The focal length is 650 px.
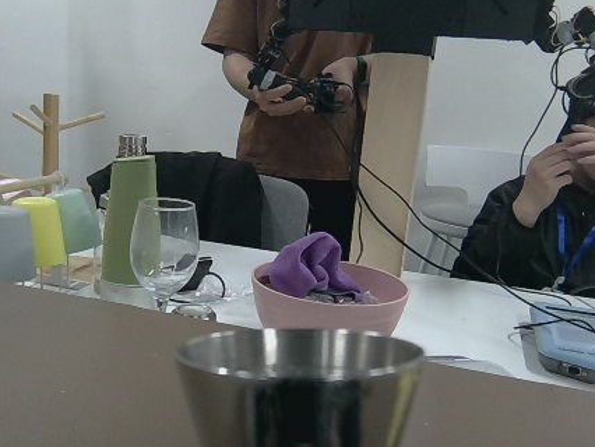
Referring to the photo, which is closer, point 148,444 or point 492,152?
point 148,444

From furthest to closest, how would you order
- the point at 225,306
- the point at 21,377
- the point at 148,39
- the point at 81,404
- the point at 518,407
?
the point at 148,39 → the point at 225,306 → the point at 518,407 → the point at 21,377 → the point at 81,404

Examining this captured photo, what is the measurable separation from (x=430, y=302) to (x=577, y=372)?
297 mm

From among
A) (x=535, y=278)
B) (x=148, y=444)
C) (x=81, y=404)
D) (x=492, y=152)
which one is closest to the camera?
(x=148, y=444)

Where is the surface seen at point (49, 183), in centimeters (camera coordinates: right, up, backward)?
(-36.2, 5.8, -92.6)

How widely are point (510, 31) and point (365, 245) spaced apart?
42.6cm

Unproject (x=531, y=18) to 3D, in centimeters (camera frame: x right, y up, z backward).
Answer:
(37.3, 32.8, -108.5)

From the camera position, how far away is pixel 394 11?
1122mm

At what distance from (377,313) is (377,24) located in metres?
0.59

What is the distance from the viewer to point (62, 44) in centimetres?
265.4

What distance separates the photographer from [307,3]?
115.2 cm

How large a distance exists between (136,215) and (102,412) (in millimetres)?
343

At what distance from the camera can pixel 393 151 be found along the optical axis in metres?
1.16

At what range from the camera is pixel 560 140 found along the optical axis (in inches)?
52.40

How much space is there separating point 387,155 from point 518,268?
0.41 meters

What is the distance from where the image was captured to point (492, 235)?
138.4 cm

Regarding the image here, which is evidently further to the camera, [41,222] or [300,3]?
[300,3]

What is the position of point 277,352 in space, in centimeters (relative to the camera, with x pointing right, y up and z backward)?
(-0.6, -3.8, -19.2)

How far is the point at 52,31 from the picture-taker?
265.1cm

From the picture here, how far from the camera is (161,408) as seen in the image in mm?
447

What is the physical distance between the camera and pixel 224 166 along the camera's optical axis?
145.8 cm

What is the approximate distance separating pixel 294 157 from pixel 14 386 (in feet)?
3.91

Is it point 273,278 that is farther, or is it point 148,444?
point 273,278
